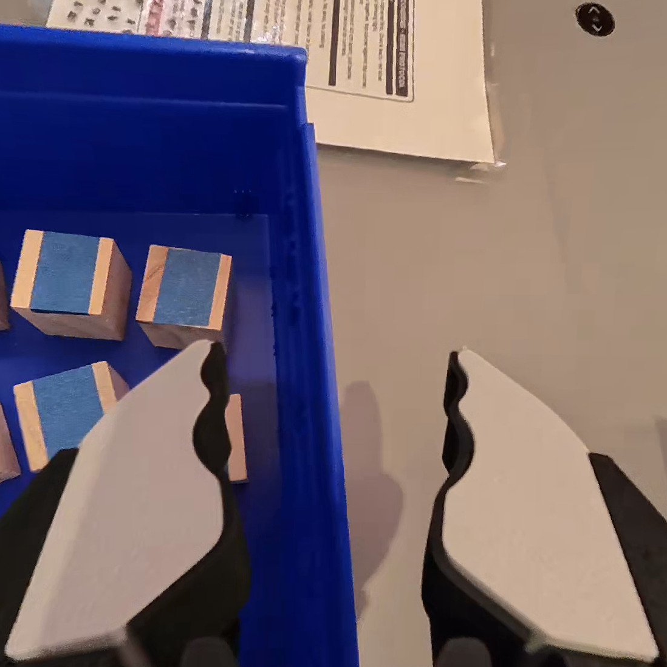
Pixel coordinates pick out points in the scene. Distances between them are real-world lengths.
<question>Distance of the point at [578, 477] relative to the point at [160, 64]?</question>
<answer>211 millimetres.</answer>
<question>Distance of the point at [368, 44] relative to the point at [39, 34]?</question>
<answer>224 millimetres.</answer>
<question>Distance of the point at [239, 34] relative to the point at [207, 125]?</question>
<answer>144 millimetres.</answer>
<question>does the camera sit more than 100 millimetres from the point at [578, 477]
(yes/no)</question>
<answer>No.</answer>
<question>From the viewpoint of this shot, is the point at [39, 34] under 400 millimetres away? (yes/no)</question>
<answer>Yes.</answer>
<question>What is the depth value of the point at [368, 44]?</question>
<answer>355 millimetres.</answer>
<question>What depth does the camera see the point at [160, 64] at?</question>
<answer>207 millimetres.</answer>
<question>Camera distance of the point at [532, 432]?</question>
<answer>93 millimetres.</answer>
